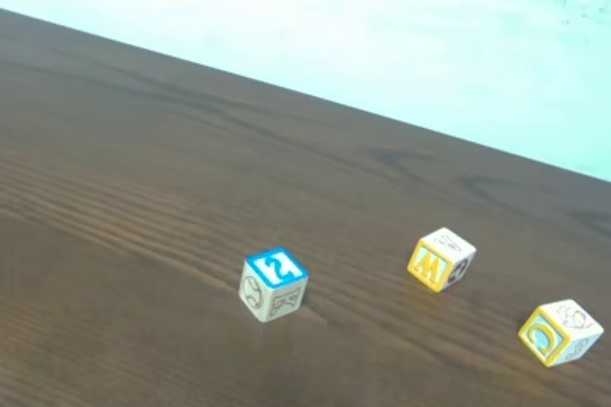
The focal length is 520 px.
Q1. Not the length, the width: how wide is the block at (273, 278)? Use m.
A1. 0.045 m.

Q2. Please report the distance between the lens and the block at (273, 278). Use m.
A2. 0.303 m.

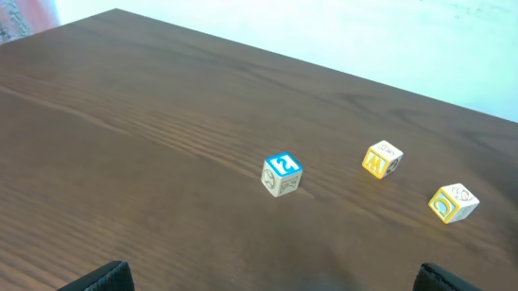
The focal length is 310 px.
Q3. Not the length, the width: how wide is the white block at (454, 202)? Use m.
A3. 0.040 m.

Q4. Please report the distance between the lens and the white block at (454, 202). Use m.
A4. 0.314 m.

